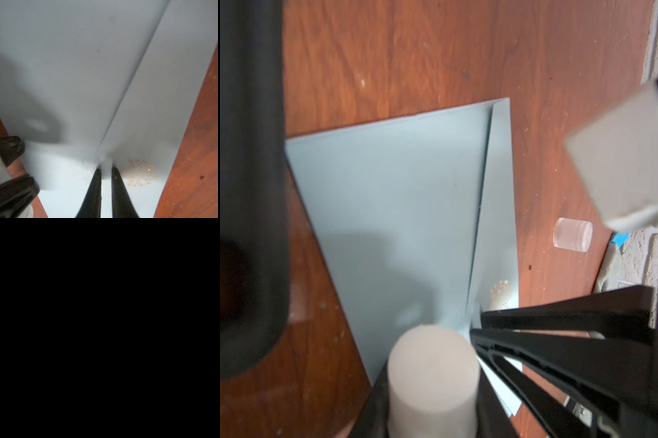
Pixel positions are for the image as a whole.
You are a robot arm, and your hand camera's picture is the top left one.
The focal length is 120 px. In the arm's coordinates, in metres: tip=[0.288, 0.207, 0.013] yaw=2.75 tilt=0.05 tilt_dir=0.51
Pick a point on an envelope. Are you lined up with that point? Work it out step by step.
Envelope: pixel (71, 56)
Going straight down, the gripper lands at: (104, 174)
Offset right in the image: about -0.015 m
Offset up in the image: about 0.081 m
Image right, in the arm's axes = (cos(yaw), sin(yaw)) = (cos(2.75), sin(2.75)) = (-0.924, 0.382)
Image up, in the arm's axes = (-sin(yaw), cos(yaw)) = (-0.382, -0.924)
Move = offset right * image right + offset up * image up = -0.015 * (-0.924, 0.382) + 0.081 * (-0.382, -0.924) = (-0.017, -0.081) m
Target = tip + move = (0.288, 0.207) + (-0.017, -0.081) = (0.271, 0.126) m
Length of the move = sqrt((-0.017)^2 + (-0.081)^2) = 0.083 m
Lined up (within 0.02 m)? 0.083 >= 0.02, so no
